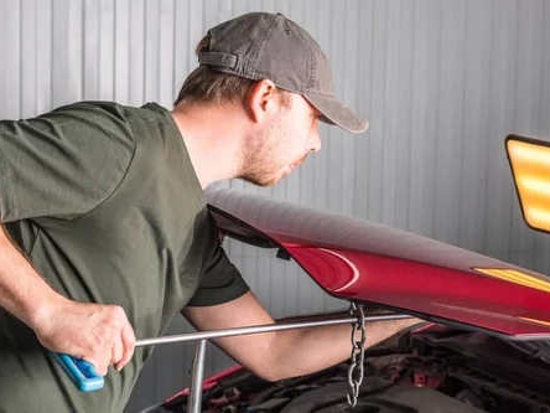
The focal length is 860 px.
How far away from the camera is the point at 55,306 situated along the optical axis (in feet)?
4.76

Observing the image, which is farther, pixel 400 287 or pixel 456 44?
pixel 456 44

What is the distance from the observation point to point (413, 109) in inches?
198

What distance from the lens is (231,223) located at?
197cm

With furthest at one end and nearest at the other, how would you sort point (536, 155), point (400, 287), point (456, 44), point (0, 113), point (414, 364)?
point (456, 44) → point (0, 113) → point (414, 364) → point (536, 155) → point (400, 287)

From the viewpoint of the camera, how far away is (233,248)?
4.73 m

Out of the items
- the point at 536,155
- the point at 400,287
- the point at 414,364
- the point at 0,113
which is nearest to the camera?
the point at 400,287

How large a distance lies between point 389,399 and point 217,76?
3.67 ft

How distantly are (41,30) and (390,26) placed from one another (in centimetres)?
195

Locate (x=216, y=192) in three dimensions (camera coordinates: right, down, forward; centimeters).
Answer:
(-15, -3, 219)

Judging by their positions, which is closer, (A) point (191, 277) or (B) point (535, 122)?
(A) point (191, 277)

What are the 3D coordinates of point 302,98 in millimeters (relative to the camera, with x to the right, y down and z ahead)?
(59, -229, 1821)

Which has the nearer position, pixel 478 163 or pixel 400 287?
pixel 400 287

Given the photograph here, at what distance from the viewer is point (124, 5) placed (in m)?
4.40

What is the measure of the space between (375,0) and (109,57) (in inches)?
61.4

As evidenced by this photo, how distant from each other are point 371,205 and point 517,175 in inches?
107

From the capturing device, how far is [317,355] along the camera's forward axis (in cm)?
214

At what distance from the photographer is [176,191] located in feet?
5.76

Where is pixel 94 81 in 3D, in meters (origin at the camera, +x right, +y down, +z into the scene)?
(-0.93, -0.65, 4.38)

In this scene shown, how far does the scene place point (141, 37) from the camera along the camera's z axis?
4446 millimetres

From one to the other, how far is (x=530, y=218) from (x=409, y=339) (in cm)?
74

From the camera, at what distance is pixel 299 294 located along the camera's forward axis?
4.93m

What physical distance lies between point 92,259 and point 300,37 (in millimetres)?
632
